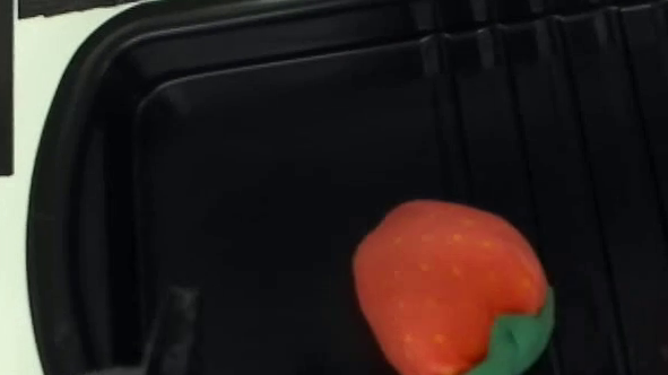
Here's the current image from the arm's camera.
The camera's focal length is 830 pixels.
So how far away from us is the strawberry plush toy at (x=447, y=281) in this picture, in m?
0.205
So how far away from us is the black tray at (x=270, y=164) in this picture, in m?
0.263
So how far away from us is pixel (x=69, y=194) in this picture, in m?
0.240
So how far away from us is pixel (x=474, y=227) in this picture, in m?
0.212
So how far away from us is pixel (x=538, y=281) in this picture, in m?
0.207
So how far away from us is pixel (x=352, y=92) in this picture, in m?
0.266
Compute the depth difference, pixel (x=199, y=202) minus pixel (x=196, y=324). In m, please.
0.124
